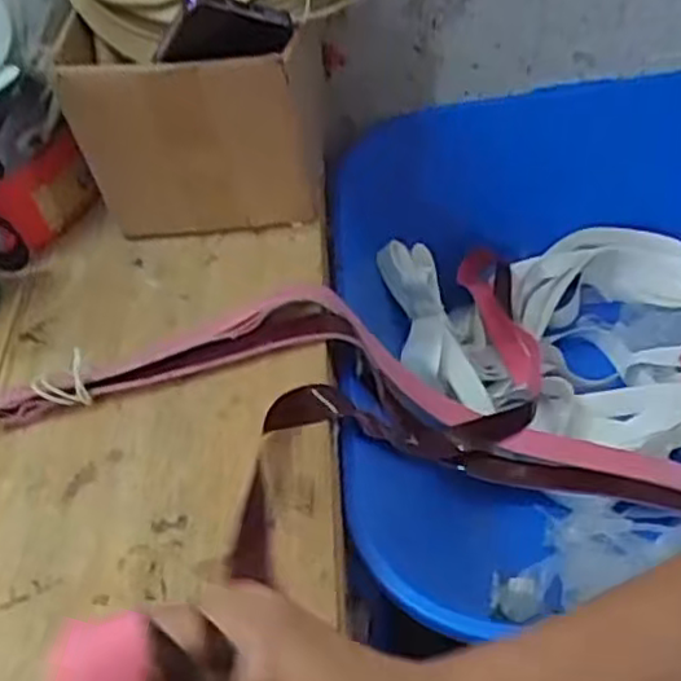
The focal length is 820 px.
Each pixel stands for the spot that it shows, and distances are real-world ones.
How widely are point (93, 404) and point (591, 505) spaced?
39.6 cm

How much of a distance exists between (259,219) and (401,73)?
276mm

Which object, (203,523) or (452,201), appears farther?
(452,201)

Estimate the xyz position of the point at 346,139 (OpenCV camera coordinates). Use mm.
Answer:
(12, -211, 920)

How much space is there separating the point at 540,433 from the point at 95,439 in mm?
371

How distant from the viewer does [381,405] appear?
0.637 meters

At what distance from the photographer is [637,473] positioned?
0.672m

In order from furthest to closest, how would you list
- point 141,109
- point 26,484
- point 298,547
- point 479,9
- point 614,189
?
point 614,189 → point 479,9 → point 141,109 → point 26,484 → point 298,547

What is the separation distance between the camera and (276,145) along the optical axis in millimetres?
630

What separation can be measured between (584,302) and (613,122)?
0.213m

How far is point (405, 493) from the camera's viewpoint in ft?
2.053

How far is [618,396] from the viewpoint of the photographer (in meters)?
0.744

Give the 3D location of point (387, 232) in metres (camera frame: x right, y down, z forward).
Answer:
(0.063, -0.127, 1.026)

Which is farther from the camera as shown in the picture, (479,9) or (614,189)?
(614,189)

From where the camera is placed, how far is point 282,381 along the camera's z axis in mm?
575

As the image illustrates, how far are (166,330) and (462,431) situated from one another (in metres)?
0.252

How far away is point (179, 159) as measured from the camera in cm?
62.9

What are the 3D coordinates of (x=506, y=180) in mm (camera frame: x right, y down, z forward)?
(202, -185, 984)

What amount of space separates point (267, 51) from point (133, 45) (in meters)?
0.149

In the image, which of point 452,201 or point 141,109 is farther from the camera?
point 452,201

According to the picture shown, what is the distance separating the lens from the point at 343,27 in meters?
0.788

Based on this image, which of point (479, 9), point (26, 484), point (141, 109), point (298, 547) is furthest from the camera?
point (479, 9)

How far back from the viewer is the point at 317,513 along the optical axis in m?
0.491
